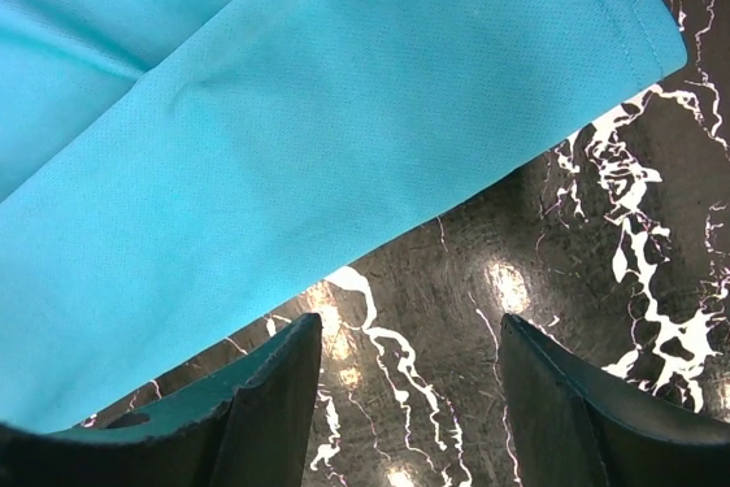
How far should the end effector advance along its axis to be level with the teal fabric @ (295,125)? About 9.8 centimeters.
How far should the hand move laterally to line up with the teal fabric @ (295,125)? Probably 4.7 centimeters left.
